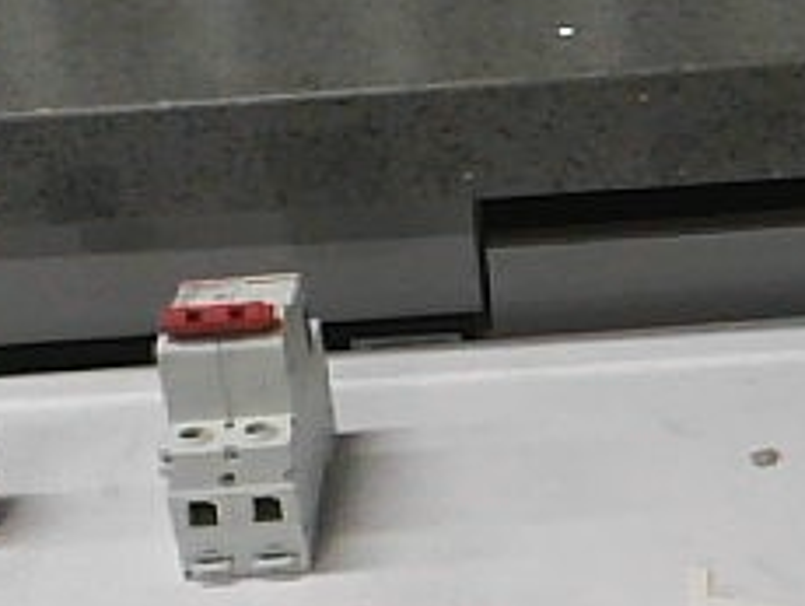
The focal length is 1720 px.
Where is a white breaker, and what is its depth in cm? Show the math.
Pixel: (243, 348)
Opposite edges: (246, 278), (246, 576)
Size in the image = 576 - 278 = 298 px
Real size ≈ 8.3 cm
Depth = focal length · real size / size in the image = 1720 · 8.3 / 298 = 47.9 cm
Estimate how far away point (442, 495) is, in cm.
50.8
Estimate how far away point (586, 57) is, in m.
0.554
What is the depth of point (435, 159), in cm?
55.1
